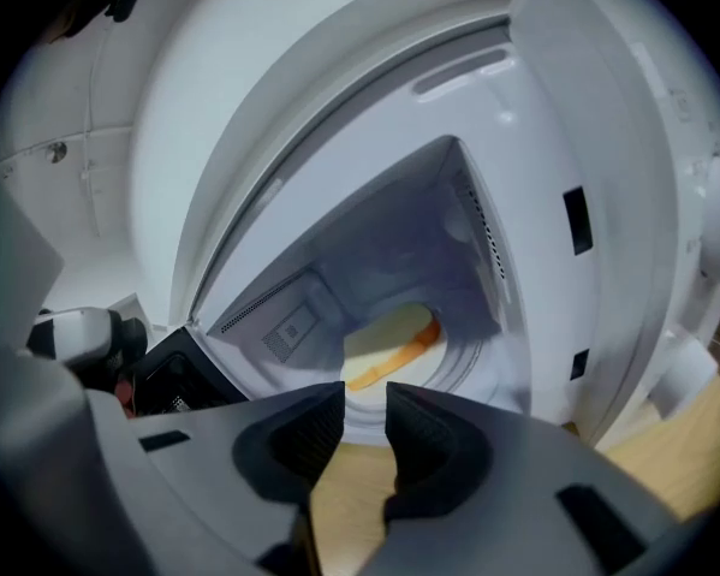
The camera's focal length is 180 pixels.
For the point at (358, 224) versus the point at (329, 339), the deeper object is the point at (329, 339).
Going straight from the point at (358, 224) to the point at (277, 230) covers 25cm.
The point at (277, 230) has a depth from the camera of 8cm.
